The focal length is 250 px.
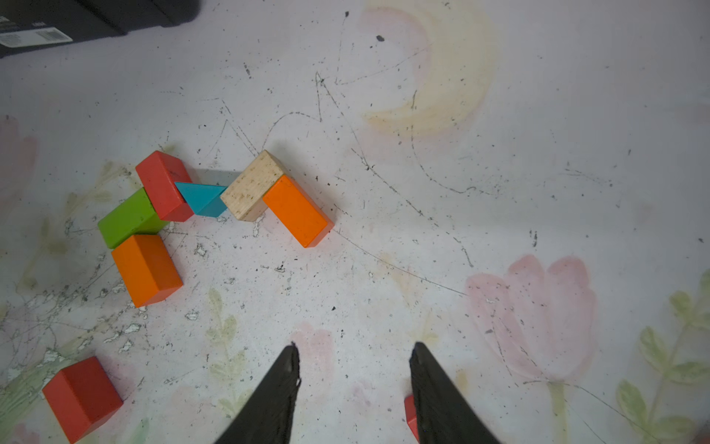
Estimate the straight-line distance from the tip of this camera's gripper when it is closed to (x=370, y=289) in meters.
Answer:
0.142

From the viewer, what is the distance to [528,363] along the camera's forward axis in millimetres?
213

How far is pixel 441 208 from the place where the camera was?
0.233m

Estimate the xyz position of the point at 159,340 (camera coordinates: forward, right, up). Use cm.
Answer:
(26.3, -20.3, -12.0)

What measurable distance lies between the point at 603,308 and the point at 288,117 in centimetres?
32.7

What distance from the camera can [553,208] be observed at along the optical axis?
0.219m

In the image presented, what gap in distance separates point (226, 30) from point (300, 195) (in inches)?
8.24

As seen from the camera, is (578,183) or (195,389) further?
(195,389)

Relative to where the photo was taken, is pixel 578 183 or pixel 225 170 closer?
pixel 578 183

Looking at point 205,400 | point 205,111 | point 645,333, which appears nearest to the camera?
point 645,333

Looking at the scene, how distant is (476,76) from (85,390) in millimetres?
477

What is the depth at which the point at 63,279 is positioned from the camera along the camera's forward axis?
285mm

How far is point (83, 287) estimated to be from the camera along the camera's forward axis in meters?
0.280

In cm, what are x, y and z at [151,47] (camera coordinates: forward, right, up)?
(29.1, -23.5, 18.7)

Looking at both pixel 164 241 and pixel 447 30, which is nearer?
pixel 447 30

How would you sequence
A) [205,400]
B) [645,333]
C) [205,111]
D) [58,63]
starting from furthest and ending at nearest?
1. [58,63]
2. [205,111]
3. [205,400]
4. [645,333]

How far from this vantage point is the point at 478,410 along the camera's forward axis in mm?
215

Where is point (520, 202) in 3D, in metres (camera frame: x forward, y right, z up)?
(0.223, 0.151, 0.013)

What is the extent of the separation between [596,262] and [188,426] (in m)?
0.408

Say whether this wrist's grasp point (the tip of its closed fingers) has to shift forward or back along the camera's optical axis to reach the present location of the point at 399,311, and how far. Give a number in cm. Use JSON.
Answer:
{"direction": "forward", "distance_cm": 13.6}

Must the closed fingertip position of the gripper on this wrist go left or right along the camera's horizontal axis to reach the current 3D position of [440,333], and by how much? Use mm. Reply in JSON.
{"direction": "right", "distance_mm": 80}

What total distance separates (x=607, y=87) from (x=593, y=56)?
0.029 meters

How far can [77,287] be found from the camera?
0.281 m

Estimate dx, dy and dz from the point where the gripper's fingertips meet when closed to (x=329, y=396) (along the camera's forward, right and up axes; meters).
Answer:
(0.138, -0.021, -0.104)

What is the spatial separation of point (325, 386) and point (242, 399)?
86mm

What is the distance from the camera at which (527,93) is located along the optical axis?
230mm

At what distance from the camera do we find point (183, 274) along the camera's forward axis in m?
0.264
